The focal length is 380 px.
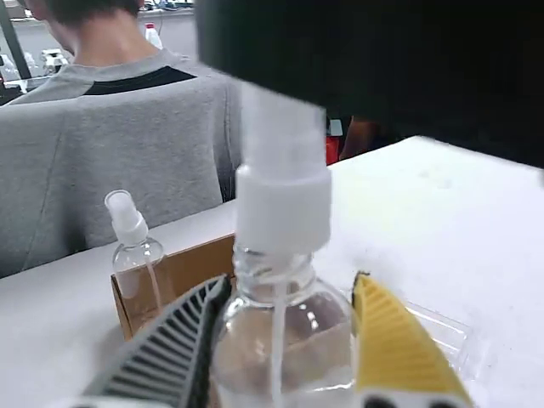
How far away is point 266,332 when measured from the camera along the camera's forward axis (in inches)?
3.81

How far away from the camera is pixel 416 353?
8.6cm

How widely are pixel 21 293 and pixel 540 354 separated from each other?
534mm

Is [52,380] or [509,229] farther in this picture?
[509,229]

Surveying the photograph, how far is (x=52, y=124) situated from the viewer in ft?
1.434

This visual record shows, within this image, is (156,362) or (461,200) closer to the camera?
(156,362)

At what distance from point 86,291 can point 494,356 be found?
1.367 ft

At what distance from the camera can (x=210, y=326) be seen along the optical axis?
100 millimetres

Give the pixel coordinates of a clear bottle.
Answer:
[286, 341]

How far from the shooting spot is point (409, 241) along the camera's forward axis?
1.517 feet

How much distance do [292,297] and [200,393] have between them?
0.099ft

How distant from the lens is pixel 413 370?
8.1 cm

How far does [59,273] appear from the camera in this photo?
0.482m

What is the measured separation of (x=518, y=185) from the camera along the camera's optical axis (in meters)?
0.558

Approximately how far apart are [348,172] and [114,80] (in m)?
0.385

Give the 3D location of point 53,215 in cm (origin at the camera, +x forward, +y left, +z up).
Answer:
(47.7, 27.0, -1.0)

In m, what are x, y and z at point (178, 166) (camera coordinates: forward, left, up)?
(0.533, 0.129, 0.057)

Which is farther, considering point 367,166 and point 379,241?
point 367,166
